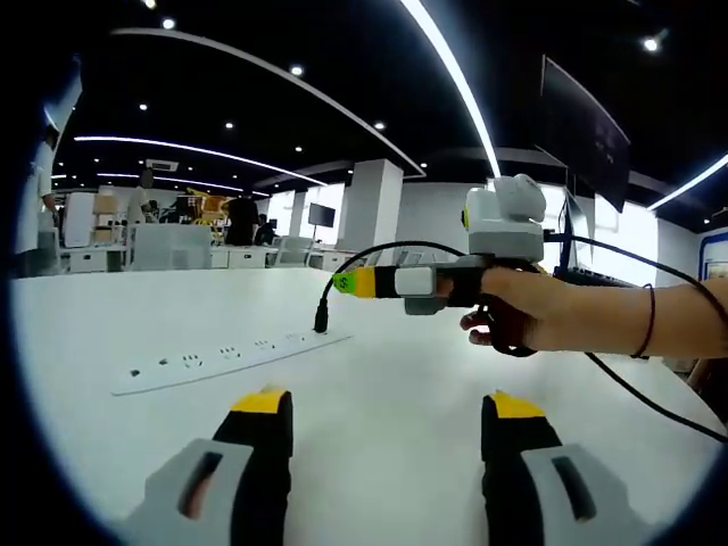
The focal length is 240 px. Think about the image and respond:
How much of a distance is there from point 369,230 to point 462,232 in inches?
75.18

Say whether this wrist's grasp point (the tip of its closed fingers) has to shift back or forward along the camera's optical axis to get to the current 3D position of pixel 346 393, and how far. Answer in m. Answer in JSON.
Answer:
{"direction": "forward", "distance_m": 0.055}

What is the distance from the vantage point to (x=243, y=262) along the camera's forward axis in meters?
1.933

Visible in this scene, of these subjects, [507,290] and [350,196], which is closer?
[507,290]

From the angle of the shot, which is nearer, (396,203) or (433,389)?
(433,389)

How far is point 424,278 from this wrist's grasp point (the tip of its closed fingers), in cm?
8.3

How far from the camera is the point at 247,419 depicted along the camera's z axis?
74 millimetres

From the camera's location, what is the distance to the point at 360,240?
166.97 inches

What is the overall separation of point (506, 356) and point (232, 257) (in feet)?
7.133

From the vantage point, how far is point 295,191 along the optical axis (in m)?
5.624

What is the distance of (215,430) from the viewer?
9.9 centimetres

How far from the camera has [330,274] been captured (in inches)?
35.05

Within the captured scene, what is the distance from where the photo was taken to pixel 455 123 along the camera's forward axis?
281.7 cm

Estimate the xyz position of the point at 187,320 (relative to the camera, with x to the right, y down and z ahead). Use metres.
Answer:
(-0.263, 0.053, 0.242)

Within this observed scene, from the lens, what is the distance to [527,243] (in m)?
0.154

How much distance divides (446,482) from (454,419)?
0.215 ft

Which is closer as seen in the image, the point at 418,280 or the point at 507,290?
the point at 507,290

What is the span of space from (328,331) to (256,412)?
236 millimetres

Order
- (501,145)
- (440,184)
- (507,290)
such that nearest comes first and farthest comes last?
(507,290) → (501,145) → (440,184)

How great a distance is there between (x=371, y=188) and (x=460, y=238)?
2017 millimetres

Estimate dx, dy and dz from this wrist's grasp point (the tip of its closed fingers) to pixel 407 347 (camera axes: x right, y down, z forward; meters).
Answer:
(0.035, 0.034, 0.171)

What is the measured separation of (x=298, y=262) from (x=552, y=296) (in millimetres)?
2597

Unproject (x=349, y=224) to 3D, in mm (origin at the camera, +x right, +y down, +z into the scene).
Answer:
(-599, -1042, 4370)

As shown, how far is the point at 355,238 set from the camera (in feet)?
14.111

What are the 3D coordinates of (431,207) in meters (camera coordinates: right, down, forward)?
(1.081, -1.589, 4.996)

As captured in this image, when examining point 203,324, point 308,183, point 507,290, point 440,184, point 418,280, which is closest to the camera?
point 507,290

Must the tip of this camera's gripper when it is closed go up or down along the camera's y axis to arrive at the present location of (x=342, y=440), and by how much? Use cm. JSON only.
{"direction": "down", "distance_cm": 4.9}
